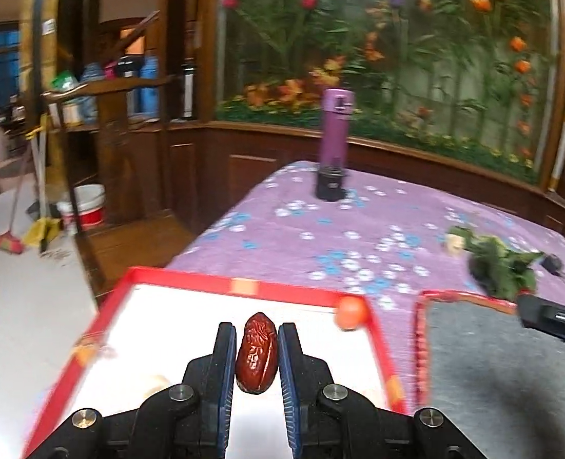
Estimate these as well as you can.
> What's the camera depth reading for the spot at pixel (200, 444), in cm?
approximately 6.0 centimetres
> What's the front-to-back distance from the spot at pixel (298, 178) to the spot at pixel (278, 136), relative to the camera, in cm?
approximately 72.4 centimetres
> Is the spot at pixel (335, 419) nearer to the camera than the spot at pixel (119, 188), or the other way round?
the spot at pixel (335, 419)
> What distance is the spot at pixel (168, 256) from the camera at, in cm?
approximately 88.3 centimetres
> Find out if the spot at pixel (170, 347) is farther than 12 centimetres from the camera
Write 1 for yes and 0 for no.
1
